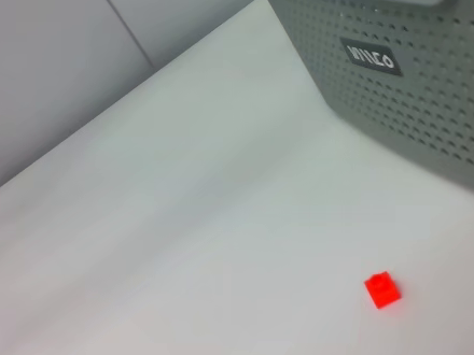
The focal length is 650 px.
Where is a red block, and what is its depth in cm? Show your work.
Location: (380, 289)
Edge pixels: (369, 296), (395, 283)
Size in the image = √((395 - 369)² + (296 - 283)²) = 29 px
Physical size ≈ 1.7 cm
Depth = focal length · physical size / size in the image = 650 · 1.7 / 29 = 38.1 cm
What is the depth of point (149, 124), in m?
0.752
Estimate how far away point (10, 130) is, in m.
0.821
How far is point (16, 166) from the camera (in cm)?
84.1
